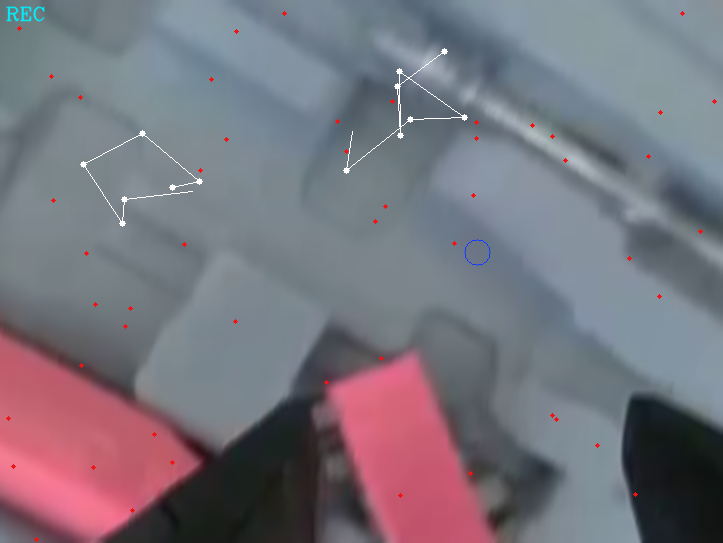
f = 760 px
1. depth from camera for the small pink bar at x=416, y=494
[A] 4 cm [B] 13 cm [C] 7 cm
[B]
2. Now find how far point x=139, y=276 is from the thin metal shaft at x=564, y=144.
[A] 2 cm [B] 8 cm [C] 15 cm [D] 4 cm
[B]
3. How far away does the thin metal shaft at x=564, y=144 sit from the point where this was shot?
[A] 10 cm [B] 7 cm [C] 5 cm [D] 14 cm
[D]
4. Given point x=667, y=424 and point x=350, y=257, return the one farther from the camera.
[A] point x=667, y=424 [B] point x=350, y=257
[B]
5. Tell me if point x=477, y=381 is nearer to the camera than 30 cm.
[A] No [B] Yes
[B]
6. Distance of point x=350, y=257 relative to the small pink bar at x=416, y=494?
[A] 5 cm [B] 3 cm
[A]
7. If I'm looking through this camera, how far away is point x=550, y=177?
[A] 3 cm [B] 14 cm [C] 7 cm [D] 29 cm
[B]
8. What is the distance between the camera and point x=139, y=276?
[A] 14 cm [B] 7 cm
[A]
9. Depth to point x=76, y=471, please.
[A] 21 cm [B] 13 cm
[B]
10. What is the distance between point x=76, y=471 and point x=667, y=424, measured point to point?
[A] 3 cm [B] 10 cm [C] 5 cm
[B]
